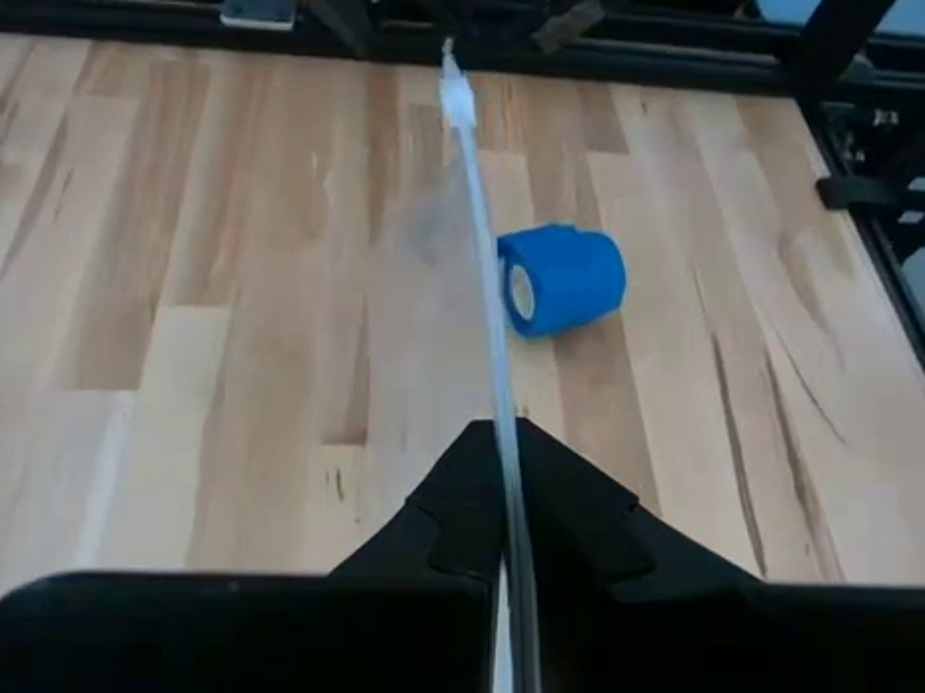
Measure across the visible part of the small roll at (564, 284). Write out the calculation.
Real span ≈ 5.7 cm
Opposite edges: (549, 224), (575, 325)
Span in pixels = √((575 - 549)² + (325 - 224)²) = 104 px
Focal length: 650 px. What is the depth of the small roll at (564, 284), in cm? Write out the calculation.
Distance from the camera = focal length × real span / span in pixels = 650 × 5.7 / 104 = 35.6 cm
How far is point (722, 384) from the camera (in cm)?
36.8
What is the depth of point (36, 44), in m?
0.451
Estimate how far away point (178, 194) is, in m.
0.395
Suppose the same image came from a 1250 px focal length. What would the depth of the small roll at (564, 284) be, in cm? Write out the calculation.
Distance from the camera = focal length × real span / span in pixels = 1250 × 5.7 / 104 = 68.5 cm
